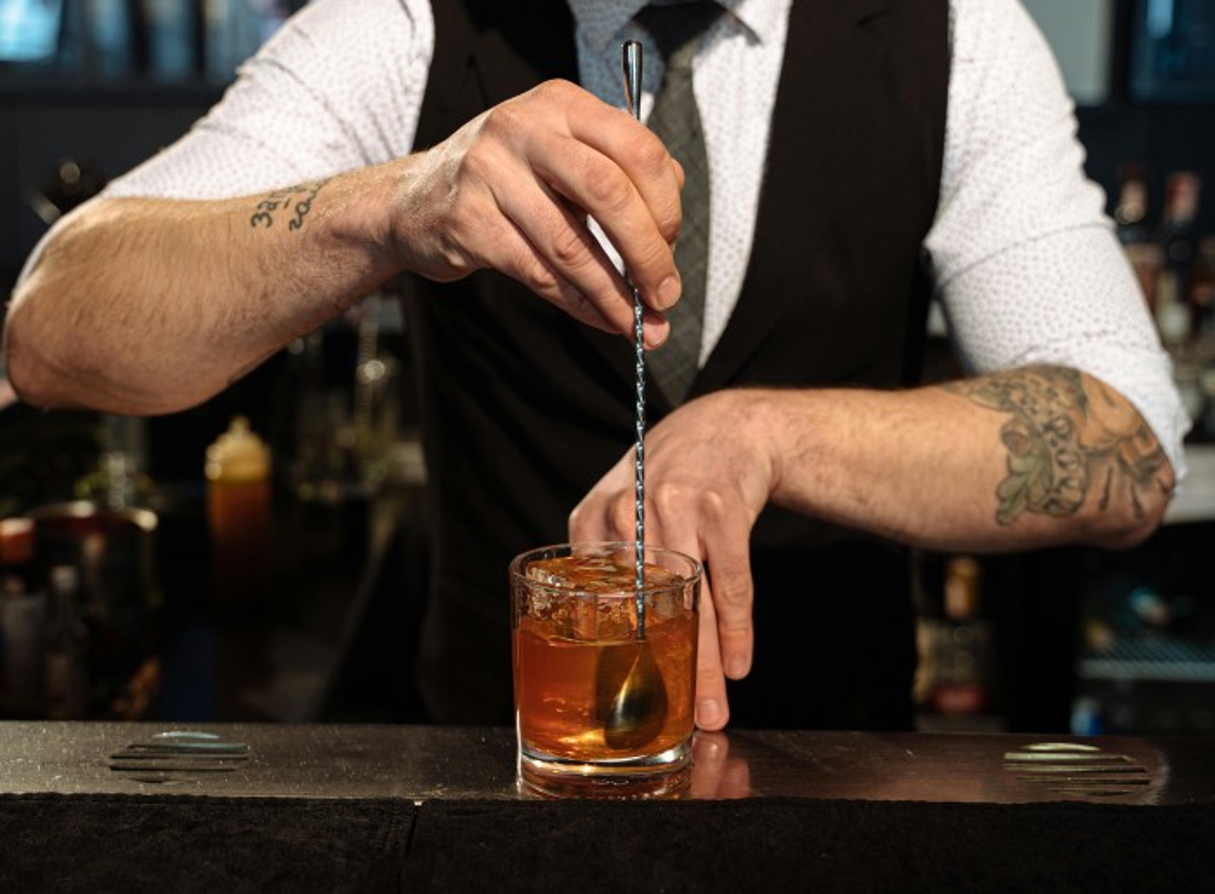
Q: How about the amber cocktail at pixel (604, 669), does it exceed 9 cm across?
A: No
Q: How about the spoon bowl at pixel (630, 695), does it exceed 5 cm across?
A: No
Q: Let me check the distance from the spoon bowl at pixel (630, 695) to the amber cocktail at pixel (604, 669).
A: Approximately 1.5 cm
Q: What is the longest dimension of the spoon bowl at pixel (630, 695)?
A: Approximately 4.3 cm
